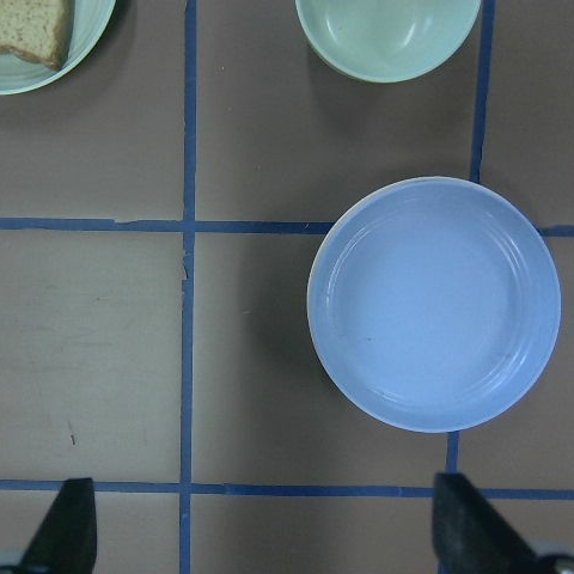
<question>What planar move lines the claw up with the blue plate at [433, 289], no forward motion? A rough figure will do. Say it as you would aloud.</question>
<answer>right: seventeen centimetres, up: two centimetres</answer>
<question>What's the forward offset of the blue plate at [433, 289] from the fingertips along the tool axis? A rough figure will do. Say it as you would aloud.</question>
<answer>thirty-two centimetres</answer>
